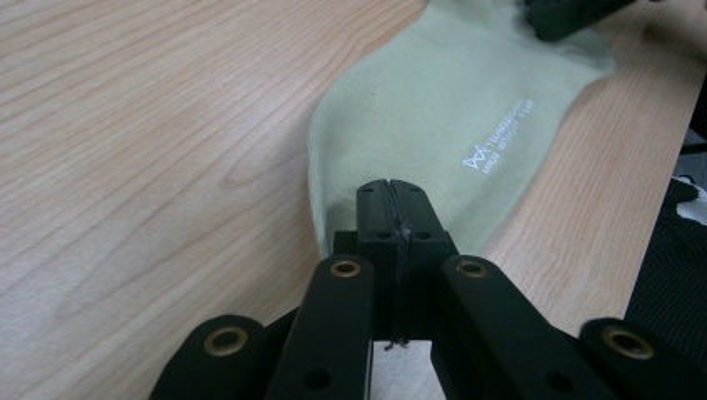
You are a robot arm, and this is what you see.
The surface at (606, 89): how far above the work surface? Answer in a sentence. Its height is 0.0cm.
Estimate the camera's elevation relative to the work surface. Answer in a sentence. It's 10.1cm up.
